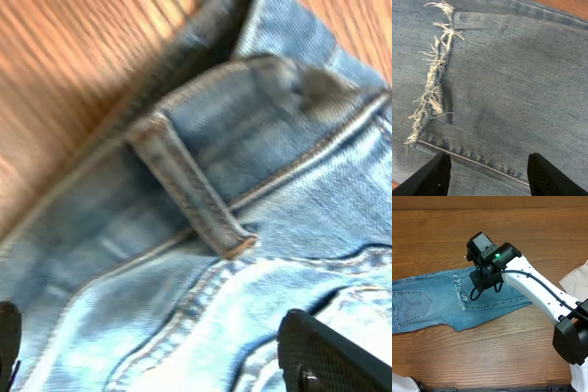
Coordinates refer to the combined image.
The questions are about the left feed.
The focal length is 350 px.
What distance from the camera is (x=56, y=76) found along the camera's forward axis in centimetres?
12.2

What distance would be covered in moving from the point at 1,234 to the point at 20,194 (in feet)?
0.06

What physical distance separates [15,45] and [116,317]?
4.56 inches

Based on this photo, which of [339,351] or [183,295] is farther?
[183,295]

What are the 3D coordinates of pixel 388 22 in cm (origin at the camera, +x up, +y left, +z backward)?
(7.2, -7.9, -15.6)

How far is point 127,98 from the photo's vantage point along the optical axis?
0.13m

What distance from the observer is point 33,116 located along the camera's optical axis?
4.86 inches

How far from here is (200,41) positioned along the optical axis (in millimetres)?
134

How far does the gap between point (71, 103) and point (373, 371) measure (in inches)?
4.63

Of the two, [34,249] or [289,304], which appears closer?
[34,249]

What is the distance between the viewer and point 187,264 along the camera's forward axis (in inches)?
5.80

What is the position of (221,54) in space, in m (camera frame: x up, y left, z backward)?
(0.055, -0.009, -0.138)

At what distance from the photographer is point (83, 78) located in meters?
0.12

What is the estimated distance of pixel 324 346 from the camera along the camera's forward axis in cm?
7.6

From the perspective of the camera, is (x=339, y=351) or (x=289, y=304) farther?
(x=289, y=304)

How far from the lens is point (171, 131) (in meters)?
0.12
